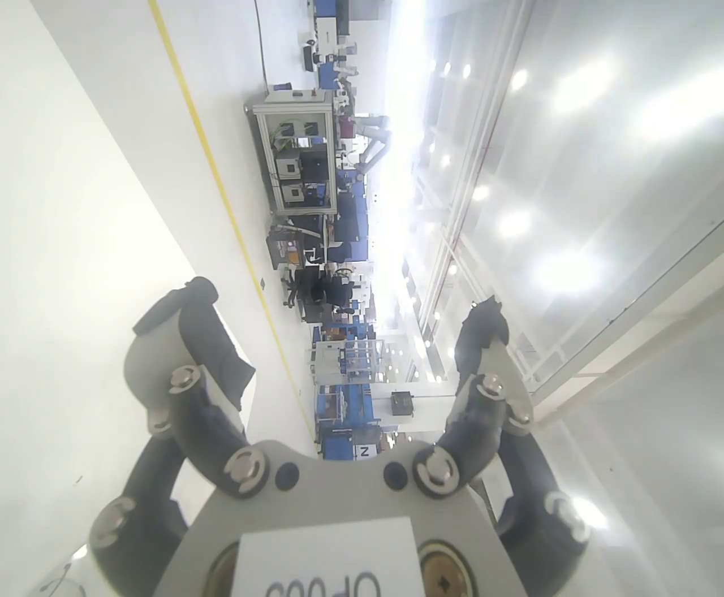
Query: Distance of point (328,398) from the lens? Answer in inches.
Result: 220.4 in
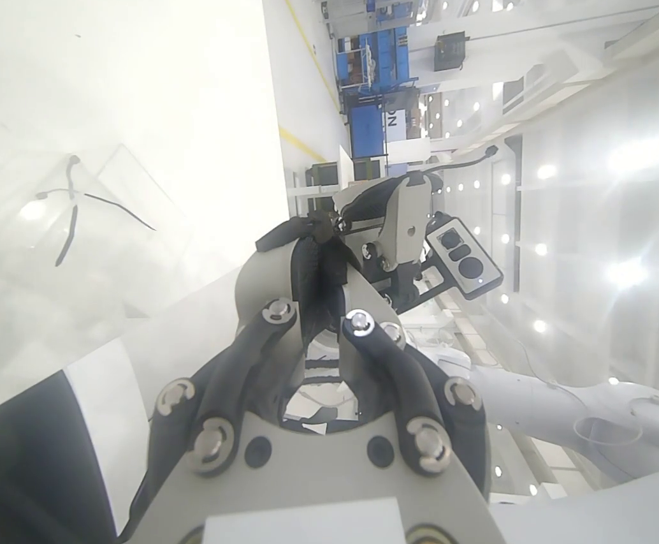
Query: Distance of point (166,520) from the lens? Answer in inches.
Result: 2.2 in
